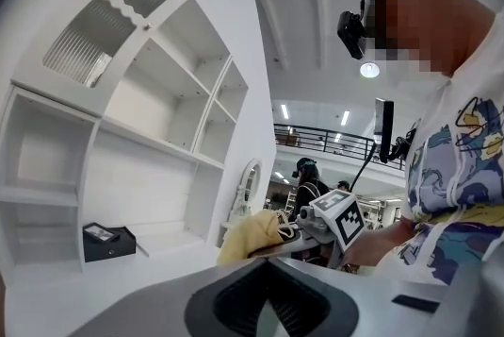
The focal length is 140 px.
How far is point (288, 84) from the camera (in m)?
4.312
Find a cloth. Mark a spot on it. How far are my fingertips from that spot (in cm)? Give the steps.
Where the fingertips would meet: pixel (278, 252), depth ≈ 11.0 cm
Cloth: pixel (257, 232), depth ≈ 18.3 cm
Ahead = object depth − fingertip depth = 18.3 − 11.0 = 7.3 cm
Right of the fingertips ≈ -2.3 cm
Down from the fingertips ≈ 0.7 cm
Total distance = √(ahead² + right² + down²) = √(7.3² + (-2.3)² + 0.7²) = 7.7 cm
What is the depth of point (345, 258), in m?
0.193
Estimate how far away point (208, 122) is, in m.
0.941
